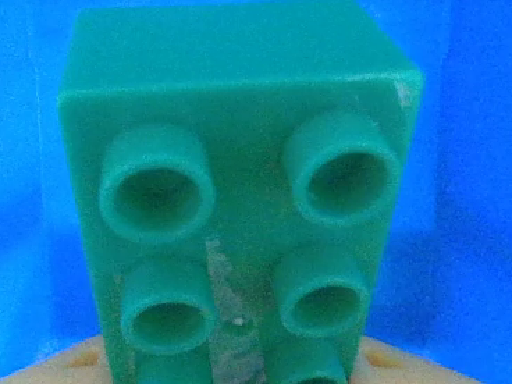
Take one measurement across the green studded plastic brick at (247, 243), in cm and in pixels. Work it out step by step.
Physical size: about 3.3 cm
Edge pixels: (87, 250), (384, 238)
Size in the image = sqrt((384 - 87)^2 + (250 - 238)^2) = 297 px
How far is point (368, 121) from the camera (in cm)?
5.2
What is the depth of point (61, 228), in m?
0.181
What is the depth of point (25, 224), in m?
0.170
